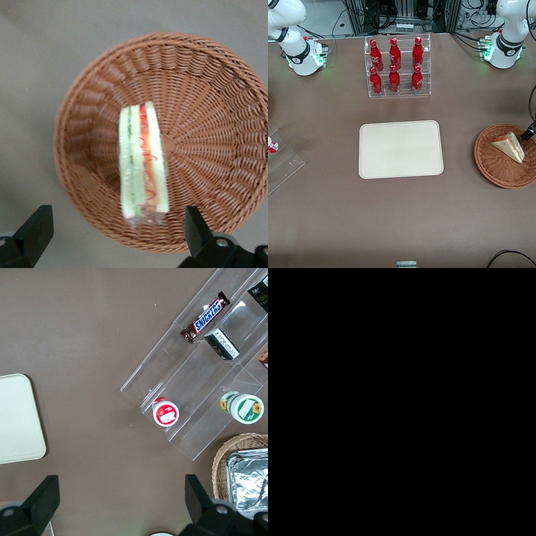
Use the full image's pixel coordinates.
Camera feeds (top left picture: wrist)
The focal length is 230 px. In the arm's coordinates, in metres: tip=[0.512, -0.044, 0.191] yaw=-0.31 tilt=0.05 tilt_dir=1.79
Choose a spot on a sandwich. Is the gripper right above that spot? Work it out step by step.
Sandwich: at (143, 164)
Where the gripper would land: (128, 175)
Error right in the picture ≈ 0.017 m
Error up in the picture ≈ 0.011 m
Picture right, in the arm's axes = (cos(yaw), sin(yaw)) = (cos(-0.31), sin(-0.31)) = (0.952, -0.305)
Picture up, in the arm's axes = (-sin(yaw), cos(yaw)) = (0.305, 0.952)
Move = error right * picture right + error up * picture up = 0.017 * (0.952, -0.305) + 0.011 * (0.305, 0.952) = (0.020, 0.005) m
New position = tip + move = (0.512, -0.044) + (0.020, 0.005) = (0.532, -0.039) m
Distance to move = sqrt(0.020^2 + 0.005^2) = 0.021 m
Lined up (within 0.02 m)? 0.021 >= 0.02, so no
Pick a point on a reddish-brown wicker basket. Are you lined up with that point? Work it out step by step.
Reddish-brown wicker basket: at (224, 111)
Where the gripper would land: (128, 175)
Error right in the picture ≈ 0.134 m
Error up in the picture ≈ 0.067 m
Picture right, in the arm's axes = (cos(yaw), sin(yaw)) = (cos(-0.31), sin(-0.31)) = (0.952, -0.305)
Picture up, in the arm's axes = (-sin(yaw), cos(yaw)) = (0.305, 0.952)
Move = error right * picture right + error up * picture up = 0.134 * (0.952, -0.305) + 0.067 * (0.305, 0.952) = (0.148, 0.023) m
New position = tip + move = (0.512, -0.044) + (0.148, 0.023) = (0.660, -0.021) m
Distance to move = sqrt(0.148^2 + 0.023^2) = 0.150 m
Lined up (within 0.02 m)? 0.150 >= 0.02, so no
